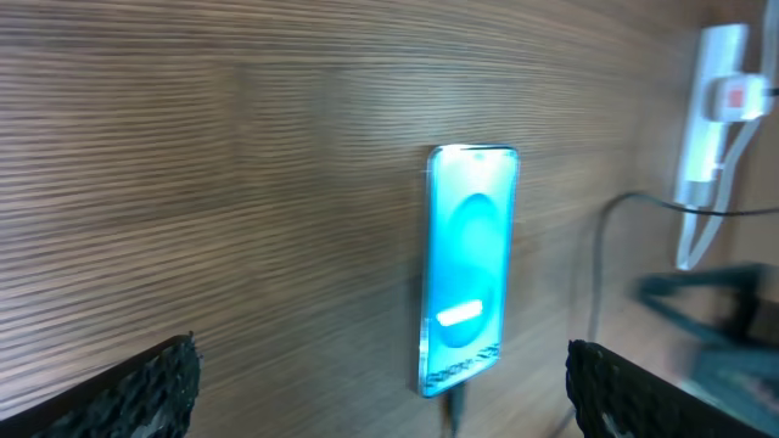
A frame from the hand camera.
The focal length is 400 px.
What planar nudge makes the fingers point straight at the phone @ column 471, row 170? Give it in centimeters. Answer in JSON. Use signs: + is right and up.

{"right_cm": 4.4, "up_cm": 0.3}

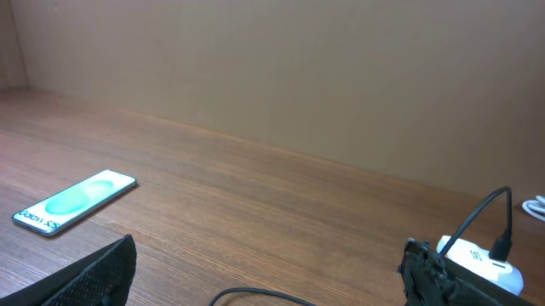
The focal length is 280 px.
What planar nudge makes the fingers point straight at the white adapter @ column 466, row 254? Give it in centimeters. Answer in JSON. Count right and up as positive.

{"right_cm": 22.1, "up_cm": -16.3}

